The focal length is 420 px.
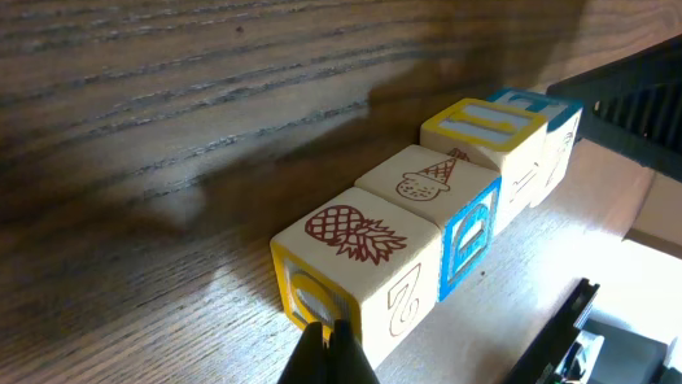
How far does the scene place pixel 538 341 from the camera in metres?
0.456

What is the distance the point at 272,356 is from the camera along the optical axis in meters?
0.122

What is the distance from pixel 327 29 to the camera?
0.095 metres

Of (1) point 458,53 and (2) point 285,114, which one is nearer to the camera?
(2) point 285,114

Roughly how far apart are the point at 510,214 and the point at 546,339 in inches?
15.60

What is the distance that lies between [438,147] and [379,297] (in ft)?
0.197

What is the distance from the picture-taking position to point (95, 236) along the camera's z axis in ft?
0.239

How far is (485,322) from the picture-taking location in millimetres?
275

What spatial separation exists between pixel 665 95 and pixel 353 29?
13.2 cm

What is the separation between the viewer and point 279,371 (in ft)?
0.418

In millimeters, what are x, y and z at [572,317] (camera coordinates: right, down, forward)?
(268, 145, 489)

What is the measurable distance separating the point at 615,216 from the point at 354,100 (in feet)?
1.805

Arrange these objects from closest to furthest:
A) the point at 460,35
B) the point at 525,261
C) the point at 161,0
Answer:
the point at 161,0
the point at 460,35
the point at 525,261

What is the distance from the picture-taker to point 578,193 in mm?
339

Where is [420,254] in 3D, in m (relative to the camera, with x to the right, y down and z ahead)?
(0.018, 0.014, 0.097)

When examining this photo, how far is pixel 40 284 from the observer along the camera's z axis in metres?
0.069

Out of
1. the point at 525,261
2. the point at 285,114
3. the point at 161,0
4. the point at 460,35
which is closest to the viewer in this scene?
the point at 161,0

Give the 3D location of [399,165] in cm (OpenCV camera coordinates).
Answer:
(1.7, -0.8, 12.6)

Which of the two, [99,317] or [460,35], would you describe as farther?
[460,35]

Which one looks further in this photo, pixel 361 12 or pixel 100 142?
pixel 361 12

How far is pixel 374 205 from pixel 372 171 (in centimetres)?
1.6

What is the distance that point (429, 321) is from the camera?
0.203 metres
